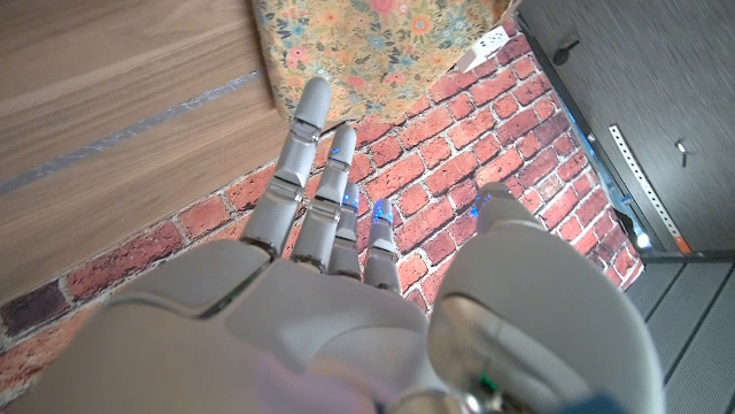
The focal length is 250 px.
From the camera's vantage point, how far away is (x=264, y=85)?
36.4 cm

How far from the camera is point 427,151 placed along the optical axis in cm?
70.4

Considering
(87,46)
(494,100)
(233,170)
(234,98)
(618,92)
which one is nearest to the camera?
(87,46)

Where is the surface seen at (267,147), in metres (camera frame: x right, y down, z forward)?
(-0.215, -0.128, 0.520)

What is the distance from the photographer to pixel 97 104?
246 millimetres

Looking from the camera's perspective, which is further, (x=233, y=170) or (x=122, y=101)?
(x=233, y=170)

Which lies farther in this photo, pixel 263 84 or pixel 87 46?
pixel 263 84

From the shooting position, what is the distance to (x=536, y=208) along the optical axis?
78.0cm

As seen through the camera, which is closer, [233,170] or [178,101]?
[178,101]

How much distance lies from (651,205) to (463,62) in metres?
1.840

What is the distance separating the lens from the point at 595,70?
5.138ft

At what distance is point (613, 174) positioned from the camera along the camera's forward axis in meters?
1.761

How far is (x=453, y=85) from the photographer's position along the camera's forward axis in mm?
766

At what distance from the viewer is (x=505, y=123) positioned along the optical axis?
79.6 centimetres

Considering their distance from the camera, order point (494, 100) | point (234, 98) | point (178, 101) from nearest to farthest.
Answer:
point (178, 101)
point (234, 98)
point (494, 100)

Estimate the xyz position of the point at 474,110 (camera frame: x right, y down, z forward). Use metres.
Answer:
(0.310, -0.293, 0.772)

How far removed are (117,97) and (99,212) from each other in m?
0.226

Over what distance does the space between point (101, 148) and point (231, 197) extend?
0.266m

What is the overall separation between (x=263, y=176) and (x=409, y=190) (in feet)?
1.166

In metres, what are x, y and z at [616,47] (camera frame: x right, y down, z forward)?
(1.373, -0.876, 1.439)

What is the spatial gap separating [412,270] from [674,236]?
210.0 centimetres

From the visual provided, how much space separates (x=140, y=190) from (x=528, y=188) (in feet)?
3.032

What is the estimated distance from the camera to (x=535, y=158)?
810 mm
